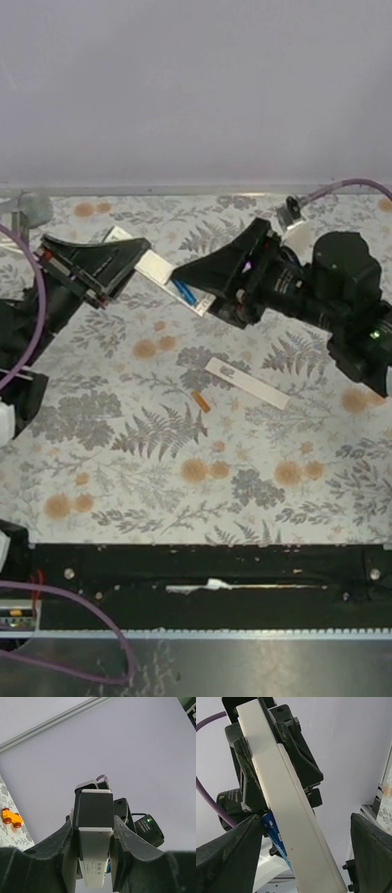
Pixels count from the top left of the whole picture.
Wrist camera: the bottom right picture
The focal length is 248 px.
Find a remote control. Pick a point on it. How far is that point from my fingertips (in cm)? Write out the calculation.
Where the fingertips would meet: pixel (306, 818), depth ≈ 14.9 cm
Remote control: pixel (284, 805), depth ≈ 14.1 cm
Ahead = object depth - fingertip depth = 14.1 - 14.9 = -0.8 cm
Right of the fingertips ≈ -1.2 cm
Down from the fingertips ≈ -0.8 cm
Straight-line distance = √(ahead² + right² + down²) = √((-0.8)² + (-1.2)² + (-0.8)²) = 1.6 cm
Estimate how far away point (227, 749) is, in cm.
66.7
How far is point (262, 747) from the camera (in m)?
0.164
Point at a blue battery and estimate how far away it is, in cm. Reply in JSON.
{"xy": [272, 832], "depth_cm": 14.9}
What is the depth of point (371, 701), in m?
0.688
